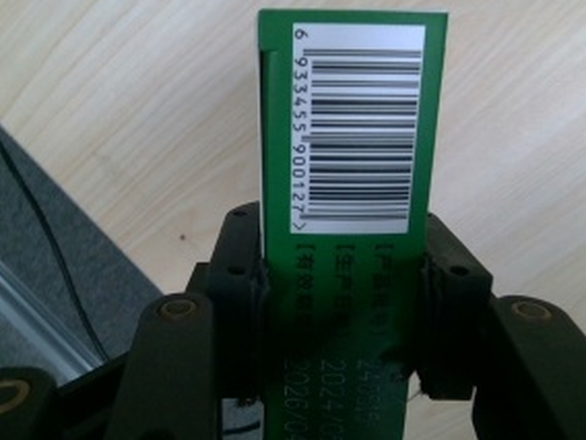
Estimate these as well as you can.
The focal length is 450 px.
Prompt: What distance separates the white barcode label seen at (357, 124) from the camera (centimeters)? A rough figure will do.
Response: approximately 8 cm

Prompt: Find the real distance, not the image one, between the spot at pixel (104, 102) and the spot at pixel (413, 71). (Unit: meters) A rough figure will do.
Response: approximately 0.21 m

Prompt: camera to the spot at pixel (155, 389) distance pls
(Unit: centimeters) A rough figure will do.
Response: approximately 5 cm

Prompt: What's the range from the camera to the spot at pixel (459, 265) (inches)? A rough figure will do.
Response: approximately 3 in

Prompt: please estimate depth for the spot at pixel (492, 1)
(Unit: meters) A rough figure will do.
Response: approximately 0.21 m

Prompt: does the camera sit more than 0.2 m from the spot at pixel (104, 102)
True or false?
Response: true

